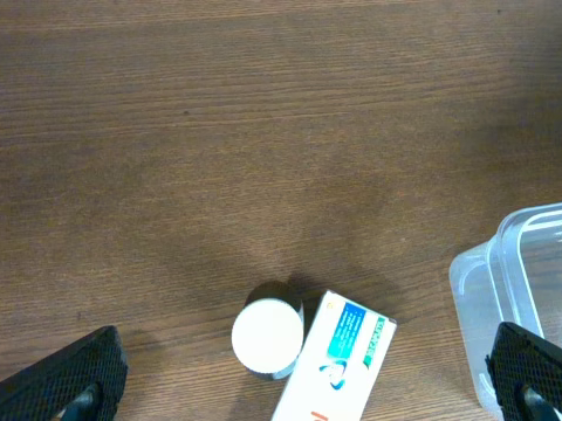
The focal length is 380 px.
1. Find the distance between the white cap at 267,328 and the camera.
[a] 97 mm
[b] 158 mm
b
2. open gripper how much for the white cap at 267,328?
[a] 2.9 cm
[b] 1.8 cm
a
